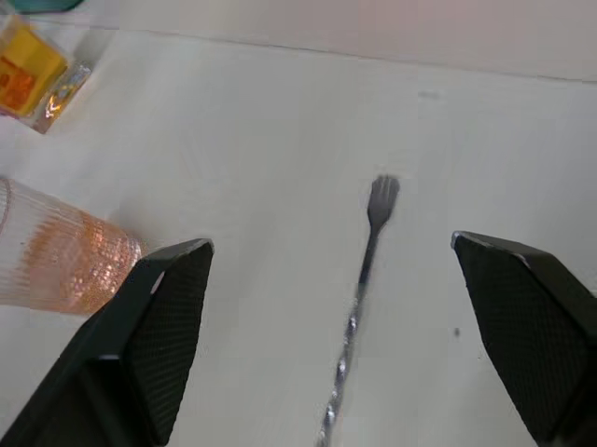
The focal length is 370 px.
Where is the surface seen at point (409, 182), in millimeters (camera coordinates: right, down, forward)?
(61, -21, 202)

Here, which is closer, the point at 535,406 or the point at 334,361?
the point at 535,406

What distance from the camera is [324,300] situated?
19.5cm

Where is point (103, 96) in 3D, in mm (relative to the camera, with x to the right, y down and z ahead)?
(-199, -126, 372)

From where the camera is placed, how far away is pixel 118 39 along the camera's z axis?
1.329 feet

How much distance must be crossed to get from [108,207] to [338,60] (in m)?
0.213

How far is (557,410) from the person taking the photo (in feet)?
0.210

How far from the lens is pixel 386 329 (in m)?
0.176

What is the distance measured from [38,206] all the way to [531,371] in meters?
0.233

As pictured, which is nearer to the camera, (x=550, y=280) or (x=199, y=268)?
(x=550, y=280)

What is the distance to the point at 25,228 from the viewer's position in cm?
19.2

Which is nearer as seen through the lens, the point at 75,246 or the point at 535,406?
the point at 535,406

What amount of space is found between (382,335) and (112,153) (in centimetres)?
27.9

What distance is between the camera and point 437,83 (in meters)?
0.219

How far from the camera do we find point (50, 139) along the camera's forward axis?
38.0cm

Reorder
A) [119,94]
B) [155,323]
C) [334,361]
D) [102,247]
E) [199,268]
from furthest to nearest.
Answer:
[119,94]
[102,247]
[334,361]
[199,268]
[155,323]

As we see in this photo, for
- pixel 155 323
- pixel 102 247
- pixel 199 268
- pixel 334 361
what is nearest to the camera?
pixel 155 323

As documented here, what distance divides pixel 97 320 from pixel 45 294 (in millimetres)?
187

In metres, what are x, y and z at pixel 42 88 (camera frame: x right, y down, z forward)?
(-0.261, -0.134, 0.371)

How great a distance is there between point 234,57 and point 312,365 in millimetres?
253

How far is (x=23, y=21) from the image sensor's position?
1.100ft

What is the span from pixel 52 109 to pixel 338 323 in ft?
1.262

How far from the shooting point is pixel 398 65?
0.776 feet
